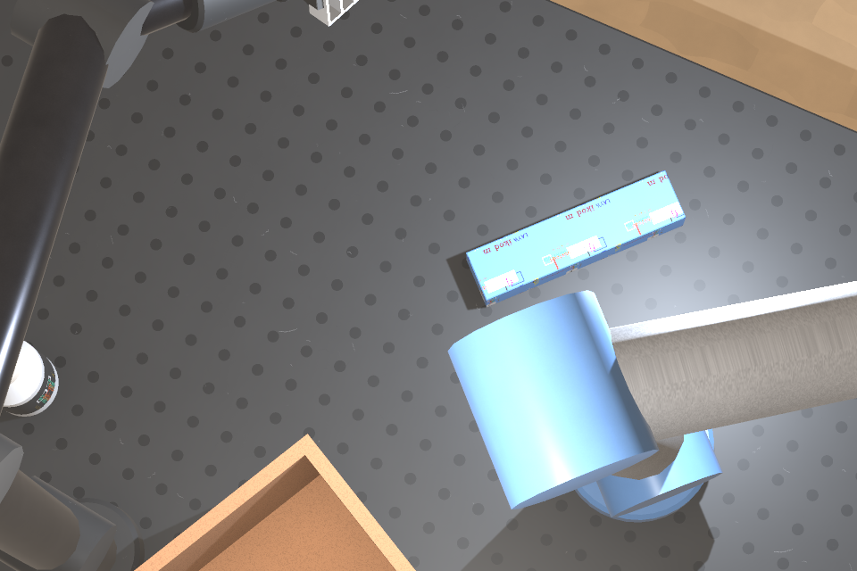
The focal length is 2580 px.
* **the box at column 576, row 238 depth value:** 2.13 m
* **the surface at column 510, row 236 z-depth:** 2.13 m
* **camera-to-surface at column 757, row 186 distance:** 2.17 m
* **Euclidean the box at column 576, row 238–the surface at column 206, row 313:** 0.32 m
